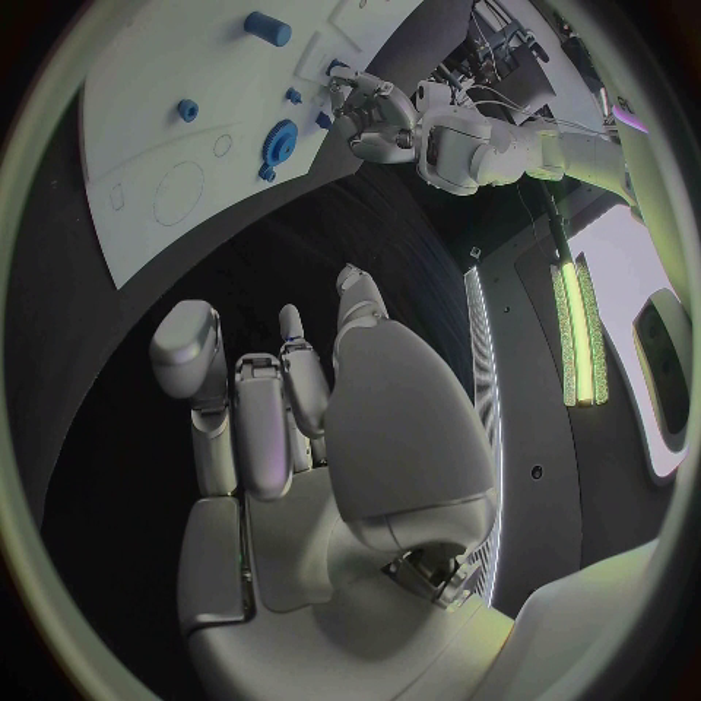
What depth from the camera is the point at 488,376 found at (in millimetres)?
1422

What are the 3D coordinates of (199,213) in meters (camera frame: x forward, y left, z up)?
(0.184, 0.183, 0.137)

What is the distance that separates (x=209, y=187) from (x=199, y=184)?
1.9 cm

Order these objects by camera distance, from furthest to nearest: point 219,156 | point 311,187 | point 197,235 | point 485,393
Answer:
1. point 485,393
2. point 311,187
3. point 197,235
4. point 219,156

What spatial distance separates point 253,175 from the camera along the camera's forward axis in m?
0.228

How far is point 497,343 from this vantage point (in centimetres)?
152.9

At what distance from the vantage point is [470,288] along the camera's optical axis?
2161 mm

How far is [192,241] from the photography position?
21.1 cm

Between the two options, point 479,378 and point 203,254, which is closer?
point 203,254

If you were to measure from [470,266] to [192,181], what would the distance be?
3.035 metres

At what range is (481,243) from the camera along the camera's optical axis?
2.189m

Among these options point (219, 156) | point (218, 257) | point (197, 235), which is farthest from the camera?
point (218, 257)

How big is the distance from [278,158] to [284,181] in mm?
131

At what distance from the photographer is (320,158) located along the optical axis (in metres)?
0.376

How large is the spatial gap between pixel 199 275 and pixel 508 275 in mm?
2744

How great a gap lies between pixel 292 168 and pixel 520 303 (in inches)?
86.24

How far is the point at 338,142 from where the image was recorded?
372 millimetres

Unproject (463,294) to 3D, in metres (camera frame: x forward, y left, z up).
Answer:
(2.158, -1.472, 0.560)

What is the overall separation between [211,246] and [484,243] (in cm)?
305.8

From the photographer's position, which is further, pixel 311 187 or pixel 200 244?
pixel 311 187

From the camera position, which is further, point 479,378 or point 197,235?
point 479,378

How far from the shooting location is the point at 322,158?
0.381m

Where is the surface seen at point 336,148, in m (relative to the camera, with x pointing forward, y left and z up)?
(0.393, 0.022, 0.404)
